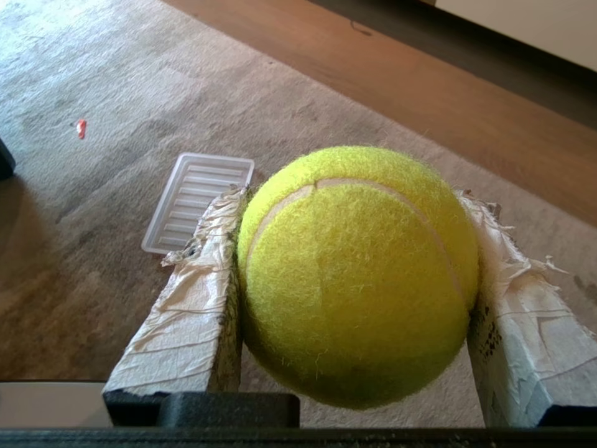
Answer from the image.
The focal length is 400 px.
Let me know the depth of the point at x=428, y=103. I need it in m. Tell me briefly.
Answer:
Roughly 1.057m.
How far away does the point at x=559, y=42 sit from the point where this was shot? I need it in m. Tell me briefly.
Answer:
The point at x=559, y=42 sits about 0.958m away.
At what distance from the camera does the point at x=520, y=36 appear? I need it in m. Tell me briefly.
Answer:
Maybe 1.005m.
